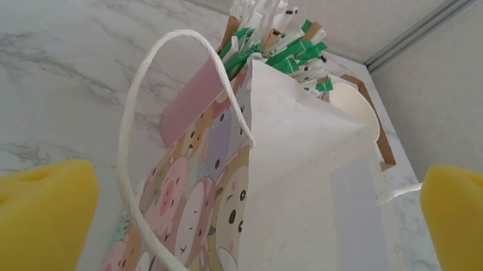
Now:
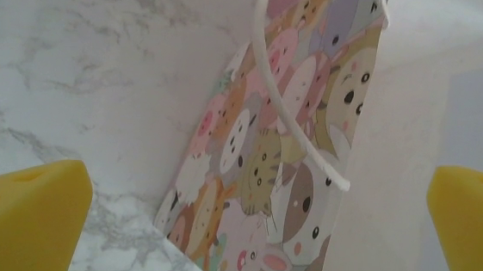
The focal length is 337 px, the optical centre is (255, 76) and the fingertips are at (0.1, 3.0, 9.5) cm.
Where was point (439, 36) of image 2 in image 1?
[312, 141]
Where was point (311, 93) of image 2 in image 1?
[201, 220]
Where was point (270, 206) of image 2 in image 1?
out of view
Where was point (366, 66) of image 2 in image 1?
[242, 184]
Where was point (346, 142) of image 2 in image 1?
[233, 263]
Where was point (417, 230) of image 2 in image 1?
out of view
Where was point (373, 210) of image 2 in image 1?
out of view
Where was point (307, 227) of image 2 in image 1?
out of view
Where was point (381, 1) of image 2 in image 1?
[243, 126]
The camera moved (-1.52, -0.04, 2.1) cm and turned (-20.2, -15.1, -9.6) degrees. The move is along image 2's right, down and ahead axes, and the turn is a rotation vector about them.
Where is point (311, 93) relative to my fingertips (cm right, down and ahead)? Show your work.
Same point in image 1: (201, 220)
Lens distortion: small
Without the rotation = (201, 220) rotated by (20.2, 15.1, 9.6) degrees = (280, 90)
Parallax in x = 280 − 311 = -31 px
Pixels from centre = 280 − 255 = 25 px
Depth = (focal length × move right − pixels from centre × move ahead) ÷ parallax = (337 × (-1.52) − 25 × 2.1) ÷ (-31) = (-512.24 − 52.5) ÷ (-31) = -564.74 ÷ (-31) = 18.2 cm
Right of the camera = (x − centre x) × depth ÷ focal length = (311 − 255) × 18.2 ÷ 337 = 3.0 cm
Down from the camera = (y − centre y) × depth ÷ focal length = (93 − 76) × 18.2 ÷ 337 = 0.9 cm
From the fingertips = (right, down, depth) − fingertips = (3.0, 0.9, 18.2) − (0.1, 3.0, 9.5) = (2.9, -2.1, 8.7) cm
Would closing now pinch that exact spot? no
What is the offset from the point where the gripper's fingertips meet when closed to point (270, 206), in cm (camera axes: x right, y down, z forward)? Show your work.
Same point in image 1: out of view, so can't triangulate
Depth by eye ≈ 17.2 cm
Right of the camera = (x − centre x) × depth ÷ focal length = (270 − 255) × 17.2 ÷ 337 = 0.8 cm
Down from the camera = (y − centre y) × depth ÷ focal length = (206 − 76) × 17.2 ÷ 337 = 6.6 cm
From the fingertips = (right, down, depth) − fingertips = (0.8, 6.6, 17.2) − (0.1, 3.0, 9.5) = (0.7, 3.6, 7.7) cm
Would closing now pinch that exact spot? no
